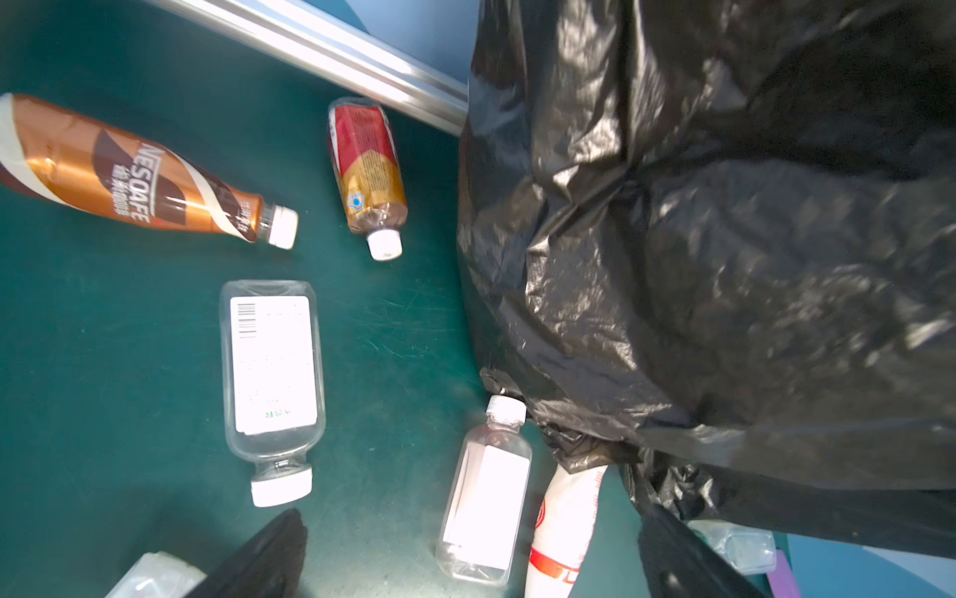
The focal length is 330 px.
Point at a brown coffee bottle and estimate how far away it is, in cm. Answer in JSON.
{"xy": [130, 171], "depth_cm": 21.9}
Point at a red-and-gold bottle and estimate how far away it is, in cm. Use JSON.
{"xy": [367, 171], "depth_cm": 29.9}
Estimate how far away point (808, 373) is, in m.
0.113
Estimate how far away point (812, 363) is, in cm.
11.1
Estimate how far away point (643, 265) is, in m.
0.148
